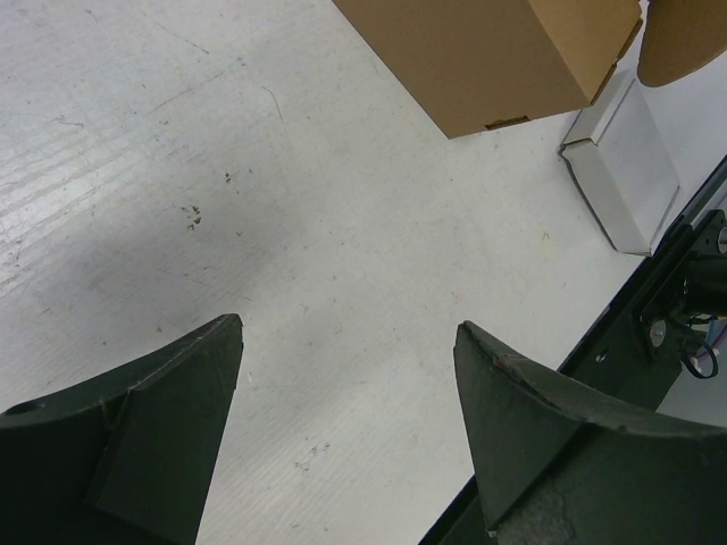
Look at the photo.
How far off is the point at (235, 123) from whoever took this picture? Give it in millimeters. 222 mm
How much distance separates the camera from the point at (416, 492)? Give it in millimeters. 306 mm
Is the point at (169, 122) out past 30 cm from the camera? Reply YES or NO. NO
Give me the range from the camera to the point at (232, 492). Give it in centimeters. 23.7 cm
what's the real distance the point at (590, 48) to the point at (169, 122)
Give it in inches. 7.7 in
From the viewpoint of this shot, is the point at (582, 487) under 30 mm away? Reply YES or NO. NO
